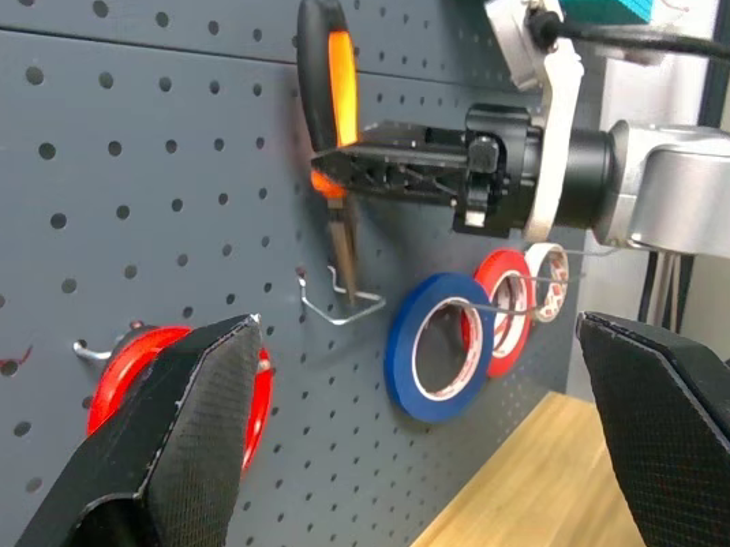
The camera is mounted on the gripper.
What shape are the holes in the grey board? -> The holes are round.
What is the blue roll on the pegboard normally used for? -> Taping things
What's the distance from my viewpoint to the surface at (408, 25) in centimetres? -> 34.3 cm
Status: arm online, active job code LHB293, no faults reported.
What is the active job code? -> LHB293
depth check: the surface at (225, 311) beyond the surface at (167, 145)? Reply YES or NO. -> YES
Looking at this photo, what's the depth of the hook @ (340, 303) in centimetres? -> 33.0 cm
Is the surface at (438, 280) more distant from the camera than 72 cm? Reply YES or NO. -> NO
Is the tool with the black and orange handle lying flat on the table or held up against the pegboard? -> It is held upright against the pegboard, above the table.
